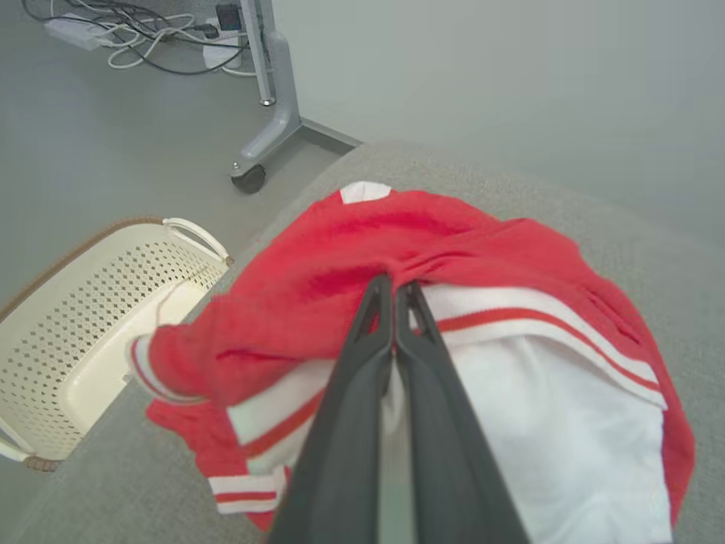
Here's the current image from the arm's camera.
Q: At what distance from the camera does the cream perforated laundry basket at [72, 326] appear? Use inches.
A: 22 in, roughly.
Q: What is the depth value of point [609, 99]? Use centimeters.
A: Somewhere near 46 cm.
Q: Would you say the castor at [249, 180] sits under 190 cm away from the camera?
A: Yep.
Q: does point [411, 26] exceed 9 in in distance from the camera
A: Yep.
